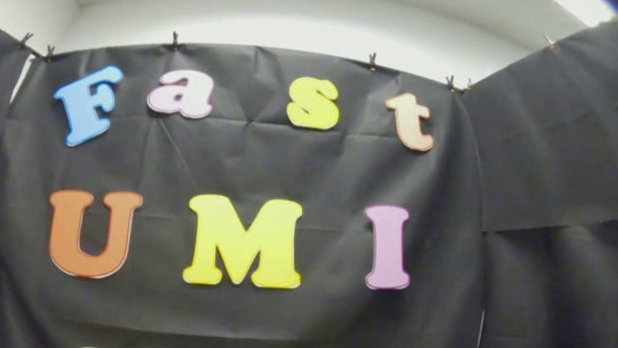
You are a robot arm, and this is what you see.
(1) camera to the spot at column 166, row 301 distance pls
a. 78 centimetres
b. 124 centimetres
c. 49 centimetres
d. 197 centimetres
Solution: a
(2) Between the spot at column 139, row 243 and the spot at column 239, row 25, which is at greater depth?
a. the spot at column 139, row 243
b. the spot at column 239, row 25
Solution: b
(3) distance from camera to the spot at column 379, row 175?
a. 64 centimetres
b. 112 centimetres
c. 198 centimetres
Solution: b
(4) between the spot at column 361, row 205 and the spot at column 387, row 87 which is further from camera
a. the spot at column 387, row 87
b. the spot at column 361, row 205
Solution: a
(5) Give me the depth of the spot at column 35, row 164.
a. 83 centimetres
b. 54 centimetres
Solution: a
(6) What's the straight distance from the spot at column 35, row 164 over to the spot at column 139, row 243?
a. 92 centimetres
b. 287 centimetres
c. 52 centimetres
d. 163 centimetres
Solution: c
